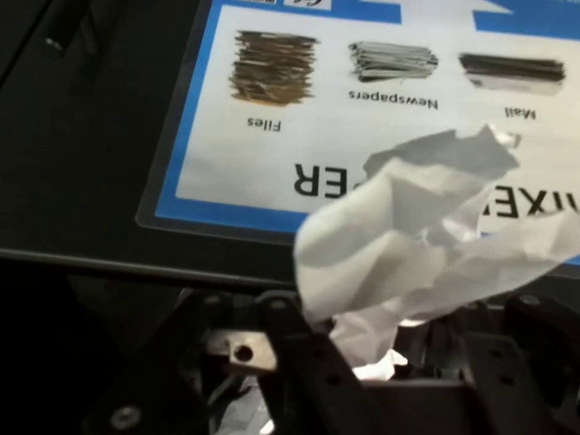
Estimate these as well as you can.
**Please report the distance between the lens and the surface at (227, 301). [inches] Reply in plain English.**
The z-distance from the camera to the surface at (227, 301) is 5.0 inches.

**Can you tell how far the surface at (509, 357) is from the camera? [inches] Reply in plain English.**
The surface at (509, 357) is at a depth of 3.8 inches.

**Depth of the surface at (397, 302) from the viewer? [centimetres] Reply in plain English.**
From the lens, the surface at (397, 302) is about 12.5 centimetres away.

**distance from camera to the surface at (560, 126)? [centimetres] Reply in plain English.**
Looking through the camera, the surface at (560, 126) is about 24.2 centimetres away.

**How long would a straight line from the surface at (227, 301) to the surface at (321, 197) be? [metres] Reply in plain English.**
The actual distance between the surface at (227, 301) and the surface at (321, 197) is close to 0.092 metres.

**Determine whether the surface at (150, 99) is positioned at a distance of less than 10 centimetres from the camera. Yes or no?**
no

